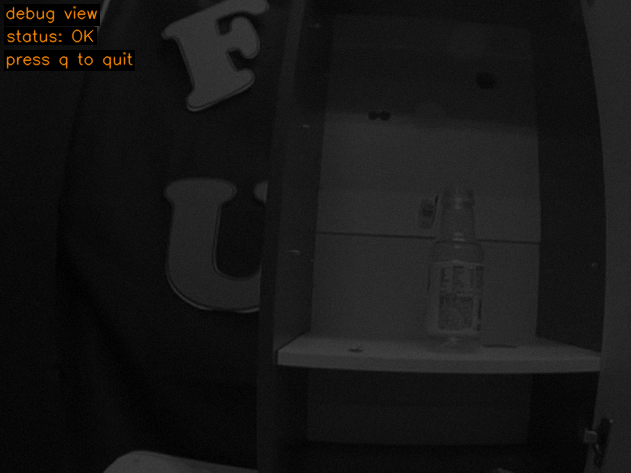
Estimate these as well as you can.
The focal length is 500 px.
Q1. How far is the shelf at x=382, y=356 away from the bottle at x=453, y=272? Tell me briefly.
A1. Somewhere around 13 centimetres.

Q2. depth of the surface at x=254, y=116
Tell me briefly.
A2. I'd say 103 centimetres.

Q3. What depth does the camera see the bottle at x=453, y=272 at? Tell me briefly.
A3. Its depth is about 50 centimetres.

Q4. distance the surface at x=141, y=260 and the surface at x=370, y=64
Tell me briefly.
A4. That's roughly 62 centimetres.

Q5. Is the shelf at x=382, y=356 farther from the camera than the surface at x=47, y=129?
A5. no

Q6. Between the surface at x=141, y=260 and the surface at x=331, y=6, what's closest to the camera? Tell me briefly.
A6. The surface at x=331, y=6 is closest.

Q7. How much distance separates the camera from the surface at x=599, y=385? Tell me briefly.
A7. It's 41 centimetres away.

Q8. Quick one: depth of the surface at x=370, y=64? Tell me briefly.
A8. The surface at x=370, y=64 sits about 77 centimetres away.

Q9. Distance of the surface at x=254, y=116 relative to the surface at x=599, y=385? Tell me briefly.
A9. That's roughly 87 centimetres.

